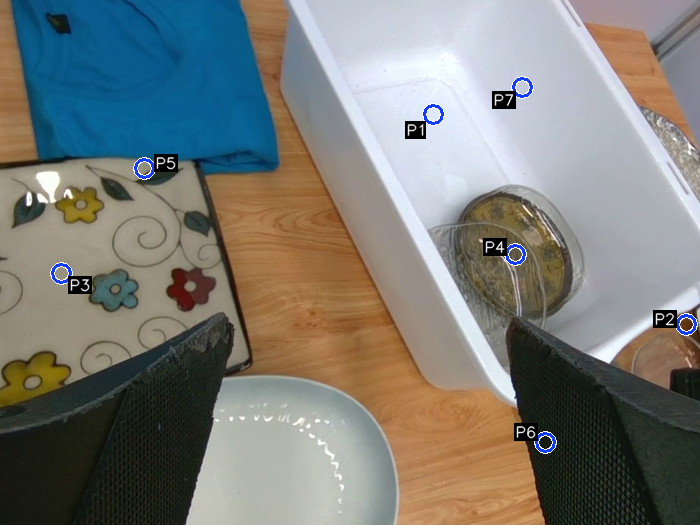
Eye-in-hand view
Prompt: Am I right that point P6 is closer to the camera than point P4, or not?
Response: Yes.

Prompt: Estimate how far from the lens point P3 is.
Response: 39 cm.

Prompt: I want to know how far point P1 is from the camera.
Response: 58 cm.

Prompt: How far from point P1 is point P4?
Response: 20 cm.

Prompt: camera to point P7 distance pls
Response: 56 cm.

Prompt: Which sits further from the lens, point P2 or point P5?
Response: Point P2.

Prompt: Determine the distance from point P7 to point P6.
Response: 54 cm.

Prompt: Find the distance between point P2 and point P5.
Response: 66 cm.

